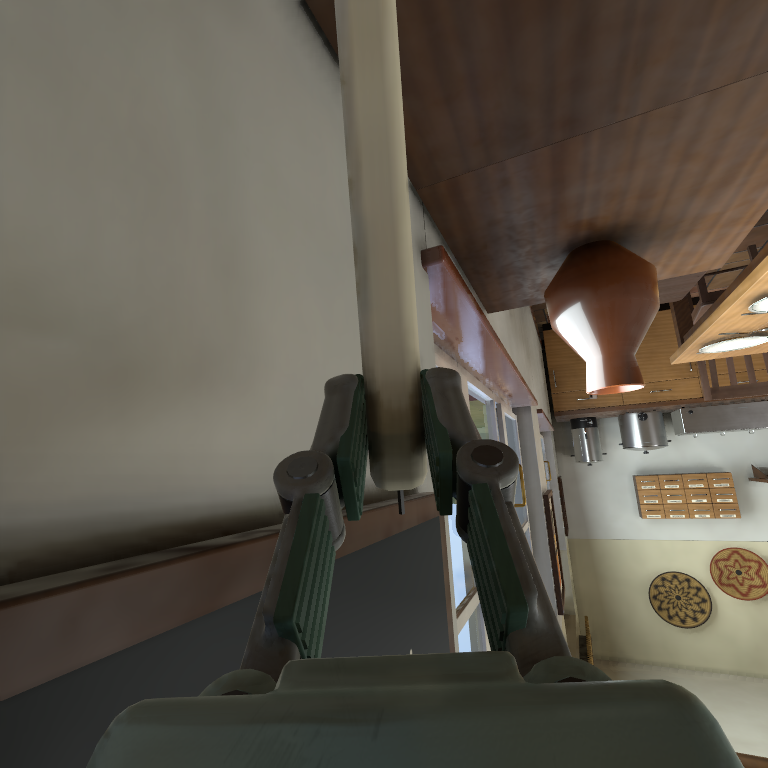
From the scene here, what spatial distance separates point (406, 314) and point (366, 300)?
1.4cm

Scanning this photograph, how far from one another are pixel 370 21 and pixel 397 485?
149mm

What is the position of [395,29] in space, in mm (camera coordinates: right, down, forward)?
(4, -115, 133)

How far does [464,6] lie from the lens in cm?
31.8

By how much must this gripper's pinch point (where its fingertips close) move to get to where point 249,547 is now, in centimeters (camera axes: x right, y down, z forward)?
(-5.6, 5.0, 2.3)

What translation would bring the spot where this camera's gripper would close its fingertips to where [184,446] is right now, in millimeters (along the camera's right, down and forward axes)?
(-85, 12, 32)

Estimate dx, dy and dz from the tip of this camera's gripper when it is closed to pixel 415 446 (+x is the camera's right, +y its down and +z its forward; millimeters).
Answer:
(7, 7, 2)

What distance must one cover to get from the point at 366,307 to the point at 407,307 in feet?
0.044

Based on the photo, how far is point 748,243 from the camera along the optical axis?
8.231 ft

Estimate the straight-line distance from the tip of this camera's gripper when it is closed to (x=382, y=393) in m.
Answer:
0.011

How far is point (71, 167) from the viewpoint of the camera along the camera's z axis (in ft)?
0.463

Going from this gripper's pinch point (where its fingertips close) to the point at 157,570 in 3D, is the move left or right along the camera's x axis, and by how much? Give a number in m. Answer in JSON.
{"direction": "left", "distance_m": 0.072}

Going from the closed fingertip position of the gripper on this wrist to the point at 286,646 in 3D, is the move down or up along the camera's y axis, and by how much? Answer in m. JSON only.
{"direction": "down", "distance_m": 0.033}

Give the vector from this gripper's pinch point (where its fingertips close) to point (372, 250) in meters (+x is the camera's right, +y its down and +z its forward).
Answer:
(-0.007, -0.057, -0.002)

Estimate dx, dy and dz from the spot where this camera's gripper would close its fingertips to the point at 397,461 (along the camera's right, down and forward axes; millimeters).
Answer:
(1, 12, 2)

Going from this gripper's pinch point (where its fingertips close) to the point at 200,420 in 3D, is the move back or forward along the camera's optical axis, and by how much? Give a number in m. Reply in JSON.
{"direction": "forward", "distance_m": 0.041}

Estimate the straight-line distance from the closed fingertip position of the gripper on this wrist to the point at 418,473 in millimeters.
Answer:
19

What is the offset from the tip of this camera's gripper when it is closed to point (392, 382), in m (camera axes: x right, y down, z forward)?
(-0.001, -0.014, 0.000)

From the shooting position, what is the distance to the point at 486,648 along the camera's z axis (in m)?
0.831

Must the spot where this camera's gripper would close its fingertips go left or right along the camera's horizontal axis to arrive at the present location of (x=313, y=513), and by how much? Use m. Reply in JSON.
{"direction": "left", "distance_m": 0.019}
